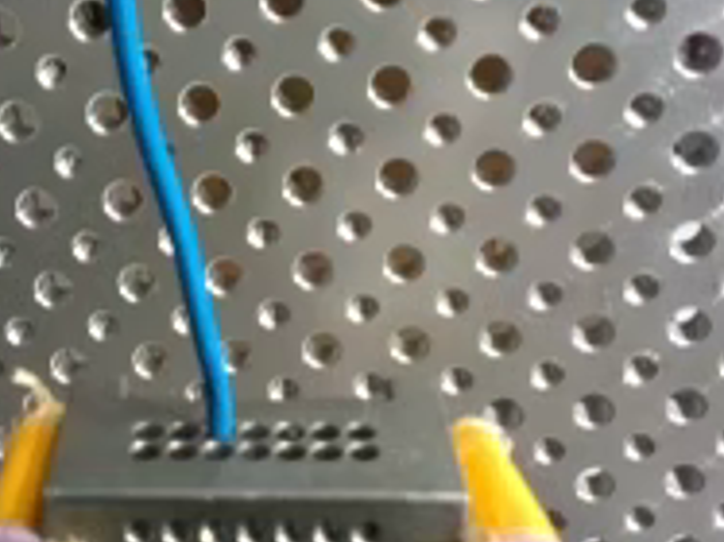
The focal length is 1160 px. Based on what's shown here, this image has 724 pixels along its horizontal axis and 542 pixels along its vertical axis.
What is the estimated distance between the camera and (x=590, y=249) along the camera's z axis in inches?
10.34

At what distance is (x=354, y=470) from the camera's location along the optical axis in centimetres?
13.2

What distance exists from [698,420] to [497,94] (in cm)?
9.1

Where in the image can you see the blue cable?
(152,133)

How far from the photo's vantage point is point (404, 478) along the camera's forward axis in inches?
5.15

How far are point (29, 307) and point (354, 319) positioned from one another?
0.075m

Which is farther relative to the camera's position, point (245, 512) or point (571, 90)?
point (571, 90)

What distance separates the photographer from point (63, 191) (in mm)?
252

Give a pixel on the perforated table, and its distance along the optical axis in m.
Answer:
(671,172), 0.251 m

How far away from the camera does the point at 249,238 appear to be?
0.842 feet

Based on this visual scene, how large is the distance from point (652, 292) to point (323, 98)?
85mm

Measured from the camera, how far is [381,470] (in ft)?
0.432

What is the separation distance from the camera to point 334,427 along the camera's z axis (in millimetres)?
137

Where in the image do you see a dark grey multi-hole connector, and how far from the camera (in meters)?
[249, 505], 0.128 meters

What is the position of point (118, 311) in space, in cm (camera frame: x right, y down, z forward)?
(-5.6, 0.9, 26.4)

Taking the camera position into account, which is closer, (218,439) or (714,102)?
(218,439)

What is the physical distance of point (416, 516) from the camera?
130mm

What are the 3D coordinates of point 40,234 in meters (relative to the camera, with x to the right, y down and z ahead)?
(-0.072, -0.008, 0.256)

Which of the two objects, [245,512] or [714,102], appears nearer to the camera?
[245,512]
